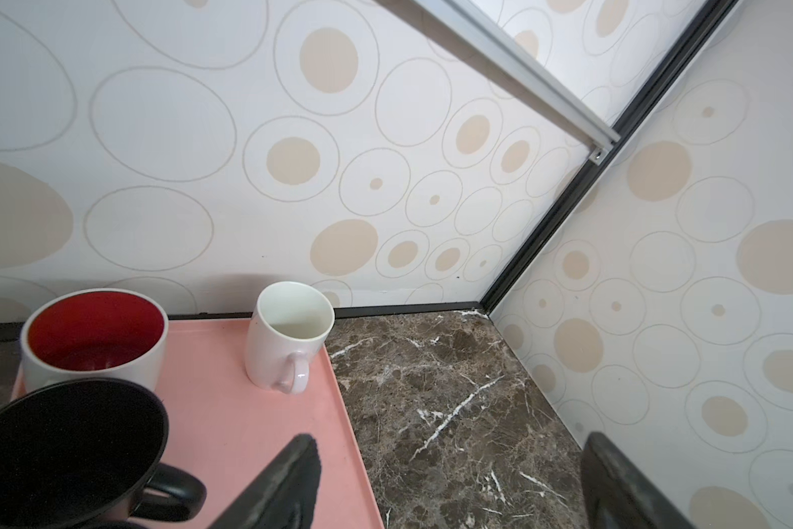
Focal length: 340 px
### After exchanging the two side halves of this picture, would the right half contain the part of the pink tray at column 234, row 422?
yes

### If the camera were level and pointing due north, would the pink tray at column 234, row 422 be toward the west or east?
west

